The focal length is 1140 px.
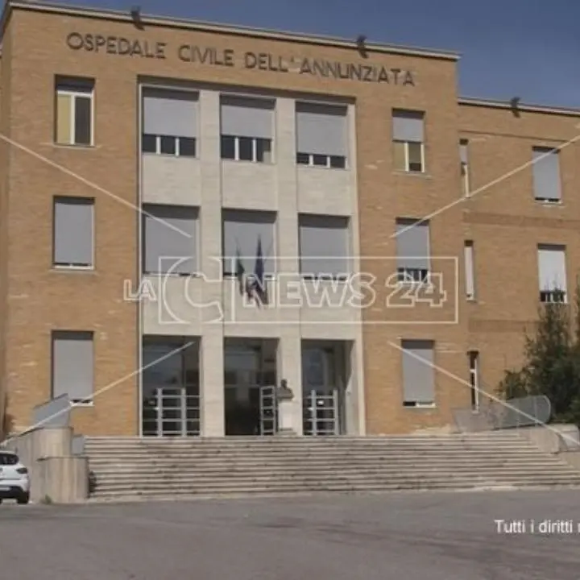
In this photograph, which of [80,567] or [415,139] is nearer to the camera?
[80,567]

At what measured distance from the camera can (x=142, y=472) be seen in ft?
85.3

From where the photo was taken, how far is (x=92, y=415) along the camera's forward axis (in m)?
31.6

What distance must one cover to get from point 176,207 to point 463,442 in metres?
10.8

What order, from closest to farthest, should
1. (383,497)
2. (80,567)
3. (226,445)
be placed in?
(80,567), (383,497), (226,445)

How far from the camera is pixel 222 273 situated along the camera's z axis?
112 feet

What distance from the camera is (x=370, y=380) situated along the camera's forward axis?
34750 millimetres

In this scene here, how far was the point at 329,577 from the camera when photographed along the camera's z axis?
399 inches

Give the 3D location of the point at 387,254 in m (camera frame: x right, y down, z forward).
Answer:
(3.05, -1.12, 35.62)

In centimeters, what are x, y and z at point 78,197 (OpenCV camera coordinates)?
(-603, -263, 3266)

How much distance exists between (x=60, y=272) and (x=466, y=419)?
1282 cm

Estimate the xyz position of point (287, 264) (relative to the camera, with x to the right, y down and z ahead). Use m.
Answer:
(-0.06, -0.77, 34.69)

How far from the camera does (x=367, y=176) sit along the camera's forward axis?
1410 inches

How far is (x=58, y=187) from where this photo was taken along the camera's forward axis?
32.4m

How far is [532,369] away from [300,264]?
8.10 metres

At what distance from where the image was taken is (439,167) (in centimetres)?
3700

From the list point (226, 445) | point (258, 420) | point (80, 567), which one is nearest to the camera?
point (80, 567)

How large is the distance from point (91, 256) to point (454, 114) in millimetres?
12965

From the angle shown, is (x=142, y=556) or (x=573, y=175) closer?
(x=142, y=556)

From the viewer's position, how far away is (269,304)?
113ft

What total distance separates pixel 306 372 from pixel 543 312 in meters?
8.82

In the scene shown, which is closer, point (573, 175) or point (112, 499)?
point (112, 499)

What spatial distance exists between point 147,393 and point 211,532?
18.6 meters
